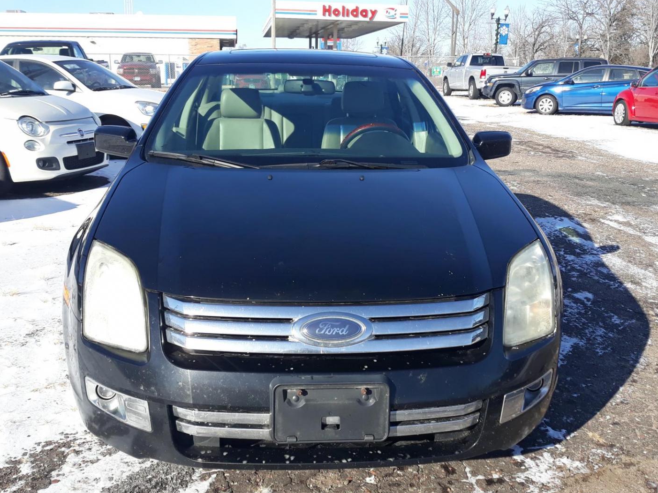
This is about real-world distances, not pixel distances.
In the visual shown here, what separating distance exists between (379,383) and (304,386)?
22 centimetres

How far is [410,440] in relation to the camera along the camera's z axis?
2.09 m

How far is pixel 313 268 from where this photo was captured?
2141 millimetres

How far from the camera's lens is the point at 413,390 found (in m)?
1.99

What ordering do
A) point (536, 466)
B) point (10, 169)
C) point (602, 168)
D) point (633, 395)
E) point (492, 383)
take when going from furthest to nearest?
point (602, 168), point (10, 169), point (633, 395), point (536, 466), point (492, 383)

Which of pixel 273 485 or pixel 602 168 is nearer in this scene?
pixel 273 485

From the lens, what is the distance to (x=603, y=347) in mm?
3504

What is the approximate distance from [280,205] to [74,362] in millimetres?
912

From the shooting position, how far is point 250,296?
2.03 metres

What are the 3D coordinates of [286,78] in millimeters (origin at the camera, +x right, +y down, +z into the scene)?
(-236, -929, 3671)

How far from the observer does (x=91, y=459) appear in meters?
2.48

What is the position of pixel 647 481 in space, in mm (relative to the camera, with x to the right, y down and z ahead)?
(1154, 851, 2399)

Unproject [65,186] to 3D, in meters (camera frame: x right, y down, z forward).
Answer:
(-3.11, -0.71, 7.82)

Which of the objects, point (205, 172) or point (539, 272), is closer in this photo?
point (539, 272)

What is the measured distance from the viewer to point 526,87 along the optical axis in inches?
843

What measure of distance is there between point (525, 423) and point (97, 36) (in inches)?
2020

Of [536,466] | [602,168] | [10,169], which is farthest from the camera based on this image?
[602,168]

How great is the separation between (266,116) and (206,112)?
32 centimetres

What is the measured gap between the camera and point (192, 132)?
3.30m

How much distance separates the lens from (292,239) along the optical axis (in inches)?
90.4

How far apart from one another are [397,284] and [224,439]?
73 cm

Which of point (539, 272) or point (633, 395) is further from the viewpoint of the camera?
point (633, 395)

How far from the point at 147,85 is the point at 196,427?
3047 cm
